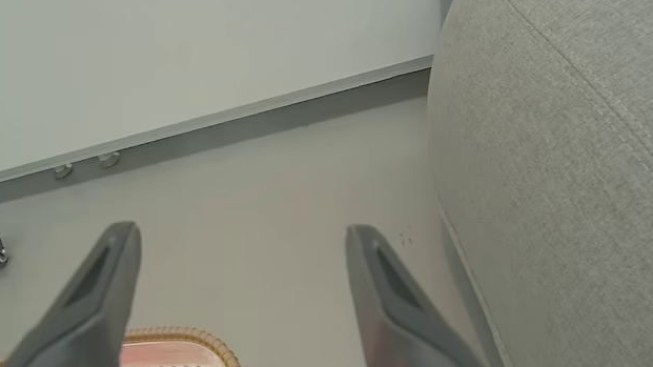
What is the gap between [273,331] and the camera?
1.931ft

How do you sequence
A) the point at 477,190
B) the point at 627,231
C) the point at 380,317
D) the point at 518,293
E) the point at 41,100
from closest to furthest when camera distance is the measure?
1. the point at 380,317
2. the point at 627,231
3. the point at 518,293
4. the point at 477,190
5. the point at 41,100

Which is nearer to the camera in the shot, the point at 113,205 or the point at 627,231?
the point at 627,231

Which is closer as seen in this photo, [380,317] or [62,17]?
[380,317]

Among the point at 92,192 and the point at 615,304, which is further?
the point at 92,192

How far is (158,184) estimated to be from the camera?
0.800 m

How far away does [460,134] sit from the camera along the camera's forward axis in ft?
1.331

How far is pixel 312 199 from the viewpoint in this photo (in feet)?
2.368

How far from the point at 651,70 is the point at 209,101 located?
0.584 meters

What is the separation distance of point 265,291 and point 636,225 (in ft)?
1.467

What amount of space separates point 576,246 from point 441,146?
199mm

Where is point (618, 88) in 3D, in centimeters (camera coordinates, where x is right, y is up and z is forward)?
(13.9, 4.6, 28.0)

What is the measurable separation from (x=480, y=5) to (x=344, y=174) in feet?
1.235

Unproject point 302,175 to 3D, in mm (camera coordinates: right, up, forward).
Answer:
(-37, 12, 758)

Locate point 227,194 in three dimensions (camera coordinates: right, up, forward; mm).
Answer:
(-147, -16, 758)

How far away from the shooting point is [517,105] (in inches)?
13.12

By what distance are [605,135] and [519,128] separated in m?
0.057

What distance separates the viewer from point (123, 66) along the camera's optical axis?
2.270 feet

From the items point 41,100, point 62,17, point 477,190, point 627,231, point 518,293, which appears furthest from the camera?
point 41,100

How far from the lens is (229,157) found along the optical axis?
2.677 ft

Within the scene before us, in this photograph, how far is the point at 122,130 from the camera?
763mm

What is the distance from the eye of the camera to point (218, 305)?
62.4 centimetres

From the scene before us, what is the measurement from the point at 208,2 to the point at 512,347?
52.2 centimetres
